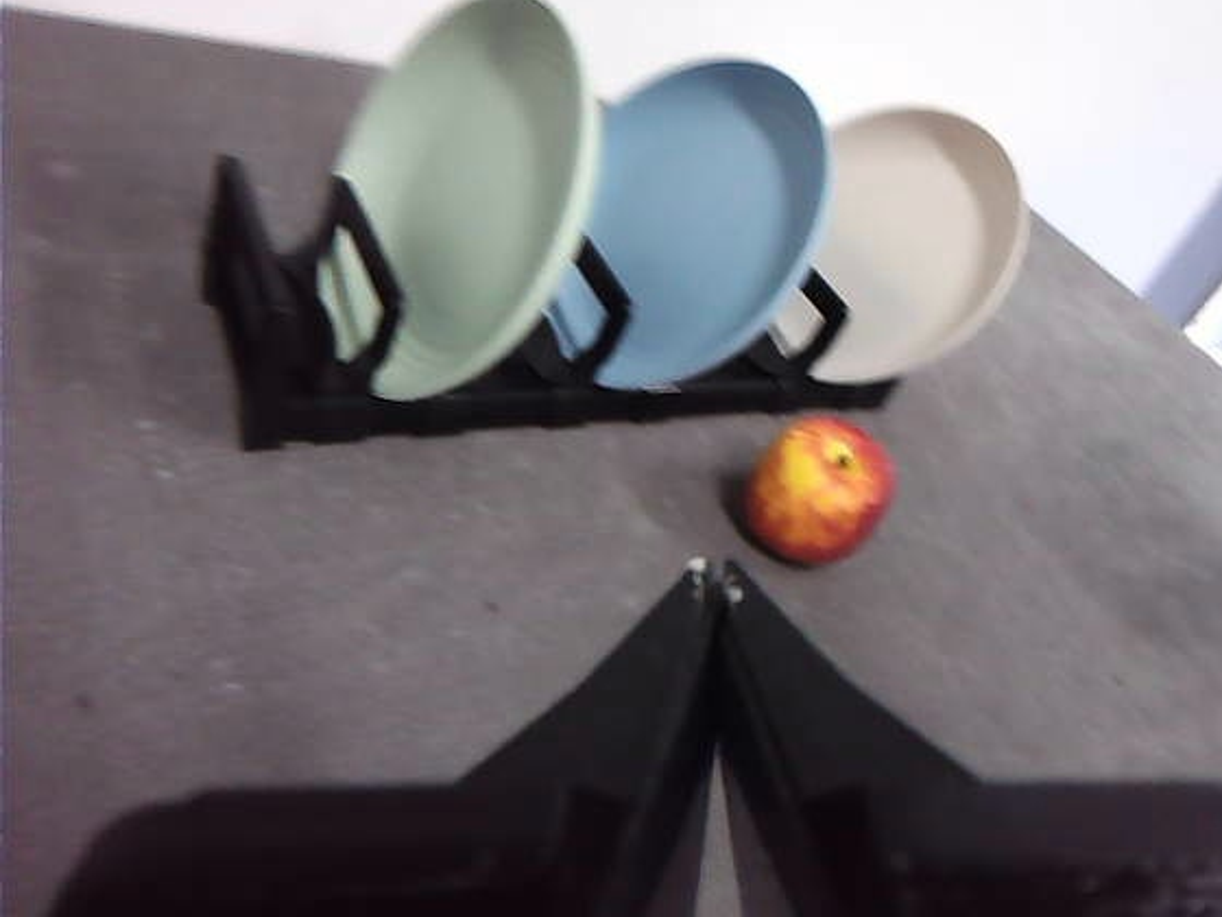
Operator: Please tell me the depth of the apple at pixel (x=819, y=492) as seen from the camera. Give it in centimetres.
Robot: 47.4 centimetres
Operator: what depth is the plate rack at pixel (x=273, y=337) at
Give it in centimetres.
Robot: 40.8 centimetres
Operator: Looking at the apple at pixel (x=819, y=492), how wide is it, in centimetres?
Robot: 6.4 centimetres
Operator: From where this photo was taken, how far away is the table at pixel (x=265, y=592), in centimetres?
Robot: 38.5 centimetres
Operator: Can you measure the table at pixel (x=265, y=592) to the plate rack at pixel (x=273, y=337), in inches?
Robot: 4.1 inches
